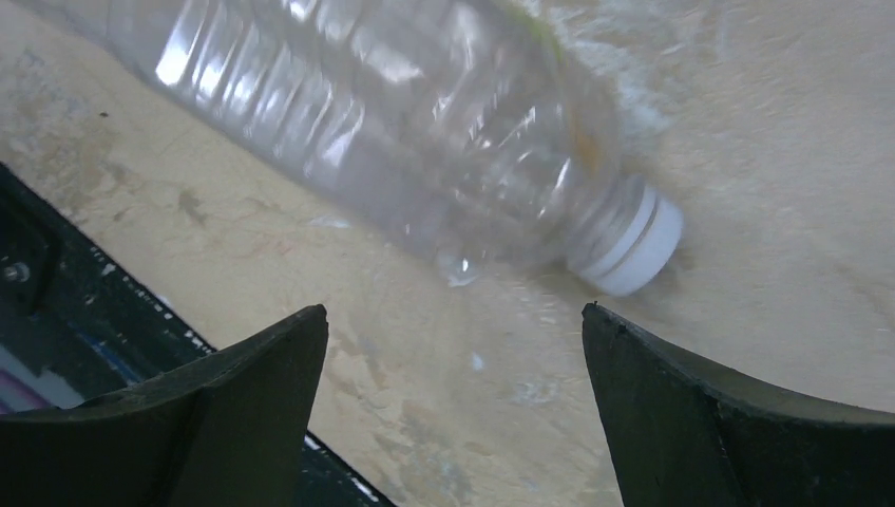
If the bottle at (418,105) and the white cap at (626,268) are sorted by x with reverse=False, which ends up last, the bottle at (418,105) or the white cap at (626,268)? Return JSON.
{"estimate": "the white cap"}

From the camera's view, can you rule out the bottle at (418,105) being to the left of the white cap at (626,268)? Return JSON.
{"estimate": "no"}

